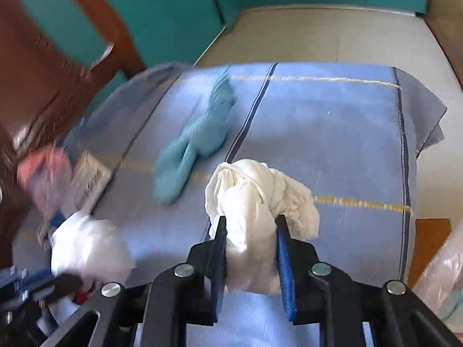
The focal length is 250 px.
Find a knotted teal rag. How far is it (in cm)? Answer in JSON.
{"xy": [193, 145], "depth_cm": 24.3}
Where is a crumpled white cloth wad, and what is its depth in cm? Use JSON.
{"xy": [261, 209], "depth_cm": 10.5}
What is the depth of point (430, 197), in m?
0.583
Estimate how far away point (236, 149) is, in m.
0.248
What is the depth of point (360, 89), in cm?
25.6
